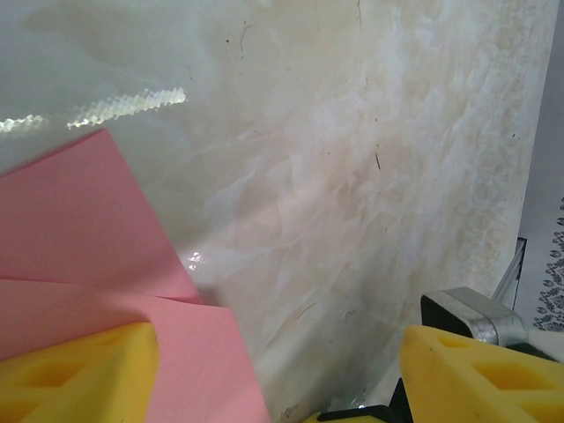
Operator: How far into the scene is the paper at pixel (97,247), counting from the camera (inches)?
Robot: 3.1 inches.
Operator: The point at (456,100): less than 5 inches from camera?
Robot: No.
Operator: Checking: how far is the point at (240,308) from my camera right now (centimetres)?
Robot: 11.9 centimetres.
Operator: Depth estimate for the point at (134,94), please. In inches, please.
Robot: 3.1 inches.
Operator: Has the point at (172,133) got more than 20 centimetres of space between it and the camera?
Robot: No.
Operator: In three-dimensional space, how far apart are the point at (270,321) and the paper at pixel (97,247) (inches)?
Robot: 2.9 inches.
